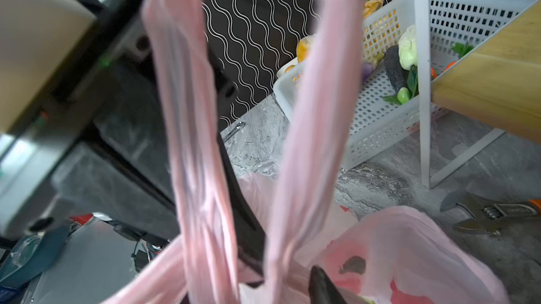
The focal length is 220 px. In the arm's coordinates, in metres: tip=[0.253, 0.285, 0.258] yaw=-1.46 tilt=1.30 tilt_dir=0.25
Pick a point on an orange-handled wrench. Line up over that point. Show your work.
Orange-handled wrench: pixel (502, 213)
Going straight down, the gripper lands at: (258, 280)
Gap right in the picture ≈ 0.201 m
Gap up in the picture ≈ 0.102 m
Picture right, in the arm's axes = (cos(yaw), sin(yaw)) = (cos(-1.46), sin(-1.46)) = (0.111, -0.994)
Picture up, in the arm's axes = (-sin(yaw), cos(yaw)) = (0.994, 0.111)
Move = gap right · picture right + gap up · picture up = 0.201 · (0.111, -0.994) + 0.102 · (0.994, 0.111) = (0.124, -0.188) m
Goal = tip + move = (0.253, 0.285) + (0.124, -0.188) = (0.377, 0.097) m
Distance to move = √(0.124² + (-0.188)²) = 0.225 m
Lined up before the move (within 0.02 m)? 0.225 ≥ 0.02, so no
